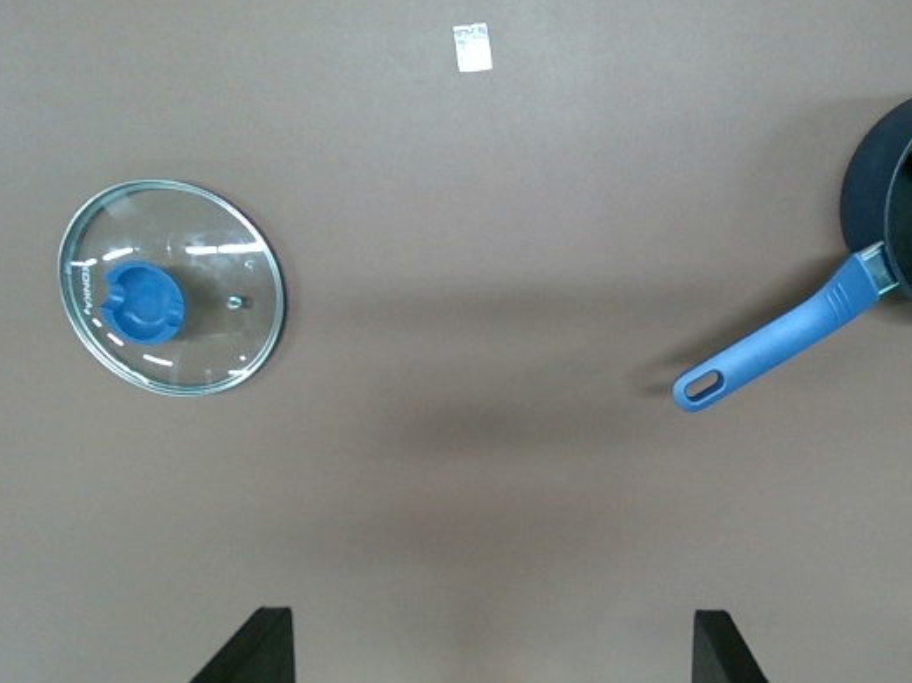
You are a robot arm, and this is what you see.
camera image wise should i go up or down to be aiming at the small white tag @ 474,49
up
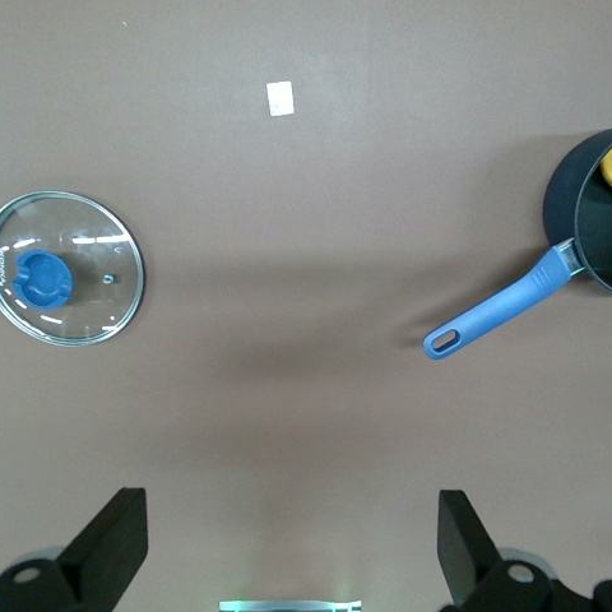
camera image wise should i go up or down to be aiming at the small white tag @ 281,98
up
